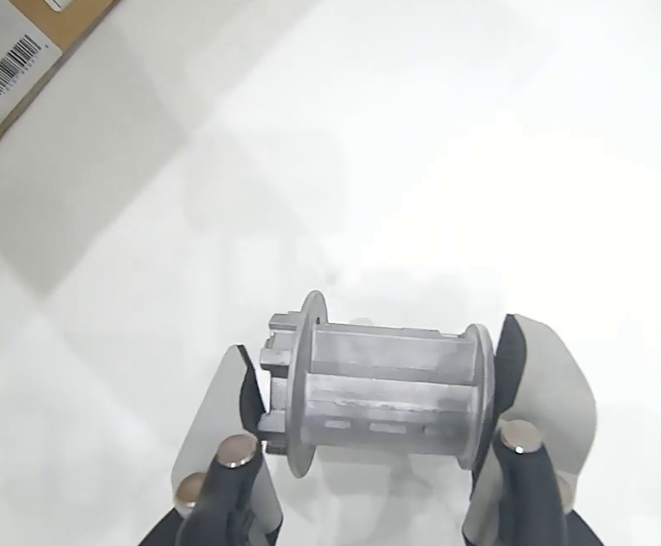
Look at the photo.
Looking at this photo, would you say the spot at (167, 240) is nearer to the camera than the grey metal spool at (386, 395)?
No
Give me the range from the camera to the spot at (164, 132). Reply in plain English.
Estimated at 20.9 centimeters.
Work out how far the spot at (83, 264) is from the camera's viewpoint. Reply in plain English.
It's about 20.5 centimeters away.
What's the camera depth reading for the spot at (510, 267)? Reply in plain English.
Maybe 15.4 centimeters.
